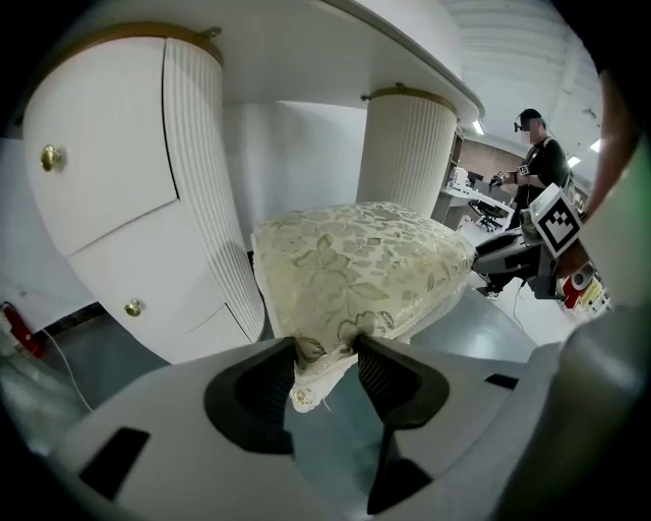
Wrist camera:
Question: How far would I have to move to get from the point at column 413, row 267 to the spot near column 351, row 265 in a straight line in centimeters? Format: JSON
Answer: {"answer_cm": 5.2}

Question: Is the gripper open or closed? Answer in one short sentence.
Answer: The gripper is open, with its two black jaws apart.

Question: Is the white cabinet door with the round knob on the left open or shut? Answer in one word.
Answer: Shut

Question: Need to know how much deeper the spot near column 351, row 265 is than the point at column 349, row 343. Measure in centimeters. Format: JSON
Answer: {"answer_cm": 2.5}

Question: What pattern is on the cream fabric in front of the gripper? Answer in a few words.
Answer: Floral and leaf pattern

